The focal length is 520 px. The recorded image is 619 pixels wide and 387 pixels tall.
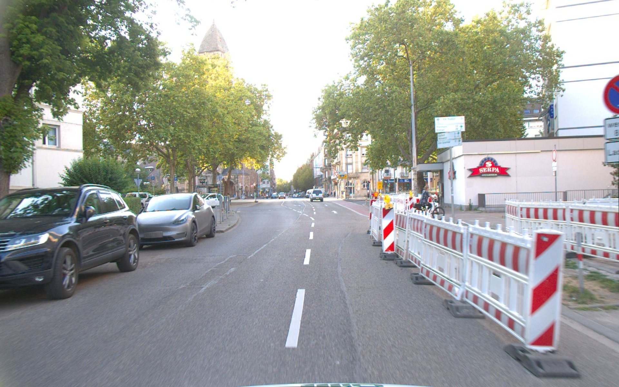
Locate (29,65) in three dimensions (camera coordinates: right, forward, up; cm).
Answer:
(-807, 1472, 336)

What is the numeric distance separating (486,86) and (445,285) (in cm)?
4325

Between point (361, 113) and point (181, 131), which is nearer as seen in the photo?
point (361, 113)

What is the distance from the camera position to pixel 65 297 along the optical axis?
25.5 feet

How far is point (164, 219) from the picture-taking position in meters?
15.4

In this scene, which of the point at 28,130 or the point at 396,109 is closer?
the point at 28,130

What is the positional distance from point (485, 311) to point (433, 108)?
114 feet

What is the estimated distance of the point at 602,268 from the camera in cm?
975

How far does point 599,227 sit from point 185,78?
5003 cm

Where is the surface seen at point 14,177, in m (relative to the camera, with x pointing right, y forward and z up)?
(-8.49, 14.70, 0.36)

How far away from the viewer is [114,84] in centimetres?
1759

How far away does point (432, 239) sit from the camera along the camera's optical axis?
872 centimetres

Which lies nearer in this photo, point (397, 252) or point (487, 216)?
point (397, 252)

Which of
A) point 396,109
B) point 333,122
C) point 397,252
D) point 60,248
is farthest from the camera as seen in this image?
point 333,122

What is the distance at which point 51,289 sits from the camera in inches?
298

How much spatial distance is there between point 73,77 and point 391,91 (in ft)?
104

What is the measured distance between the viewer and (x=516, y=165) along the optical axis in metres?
34.1

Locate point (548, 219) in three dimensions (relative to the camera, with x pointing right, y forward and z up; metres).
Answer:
(5.45, 12.12, -0.64)

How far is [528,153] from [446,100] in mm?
7775

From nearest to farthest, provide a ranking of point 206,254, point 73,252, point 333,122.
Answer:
1. point 73,252
2. point 206,254
3. point 333,122

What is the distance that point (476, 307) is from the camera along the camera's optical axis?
22.1 ft

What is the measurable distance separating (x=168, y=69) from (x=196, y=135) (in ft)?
136

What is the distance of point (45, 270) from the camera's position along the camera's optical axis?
24.1 feet
